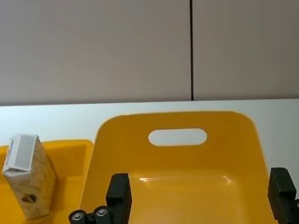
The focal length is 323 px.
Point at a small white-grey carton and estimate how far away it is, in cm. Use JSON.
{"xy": [31, 178], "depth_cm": 40.9}
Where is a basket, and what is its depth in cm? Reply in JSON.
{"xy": [177, 137], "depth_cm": 57.6}
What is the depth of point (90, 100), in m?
0.636
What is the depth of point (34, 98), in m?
0.632
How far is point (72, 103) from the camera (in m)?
0.644
